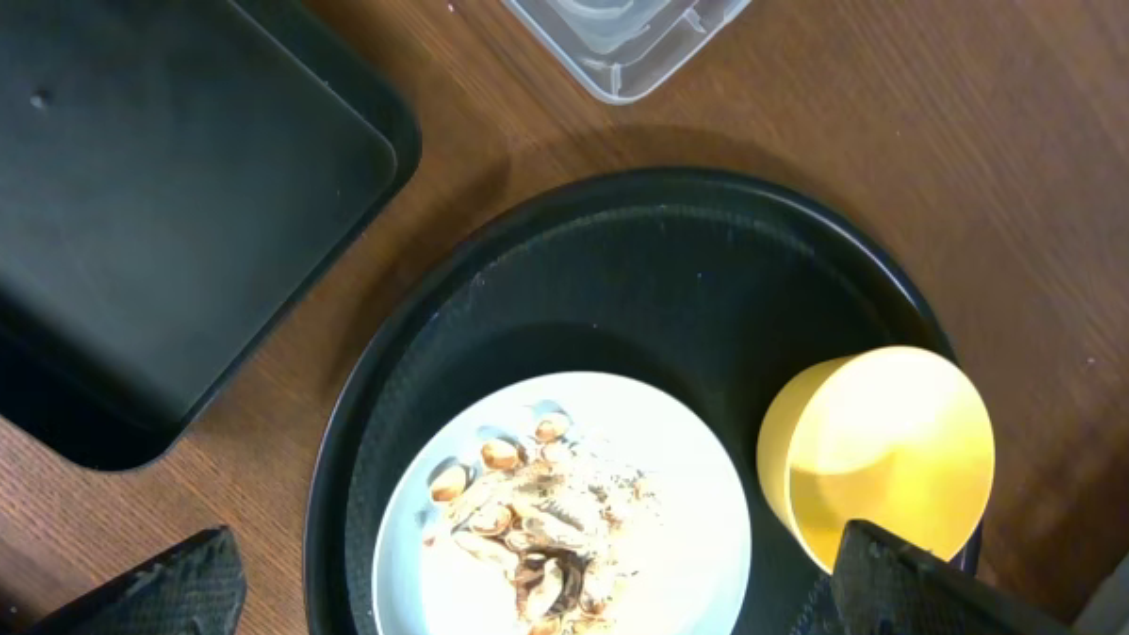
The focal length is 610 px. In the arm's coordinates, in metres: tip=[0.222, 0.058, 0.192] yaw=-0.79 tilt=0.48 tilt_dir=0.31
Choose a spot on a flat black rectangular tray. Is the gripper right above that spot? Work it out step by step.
Flat black rectangular tray: pixel (112, 189)
Going straight down, the gripper lands at: (443, 398)
Error right in the picture ≈ -0.139 m
Error up in the picture ≈ 0.091 m
Picture right, in the arm's axes = (cos(yaw), sin(yaw)) = (cos(-0.79), sin(-0.79)) = (0.704, -0.710)
Picture up, in the arm's axes = (-sin(yaw), cos(yaw)) = (0.710, 0.704)
Move = error right · picture right + error up · picture up = -0.139 · (0.704, -0.710) + 0.091 · (0.710, 0.704) = (-0.033, 0.163) m
New position = tip + move = (0.222, 0.058) + (-0.033, 0.163) = (0.189, 0.221) m
Distance to move = √((-0.033)² + 0.163²) = 0.166 m
Lined up (within 0.02 m)? 0.166 ≥ 0.02, so no
